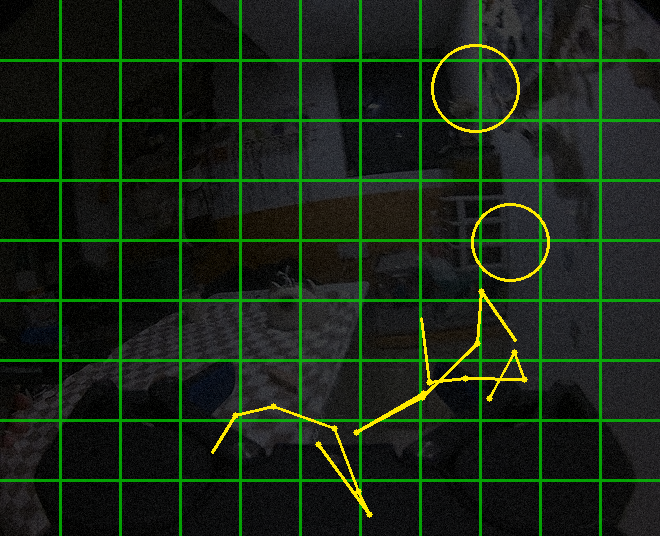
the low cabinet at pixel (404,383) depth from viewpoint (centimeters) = 125
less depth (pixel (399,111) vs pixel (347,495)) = pixel (347,495)
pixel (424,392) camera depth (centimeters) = 125
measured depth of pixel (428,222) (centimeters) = 161
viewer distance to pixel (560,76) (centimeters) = 41
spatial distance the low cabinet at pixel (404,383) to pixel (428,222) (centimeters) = 88
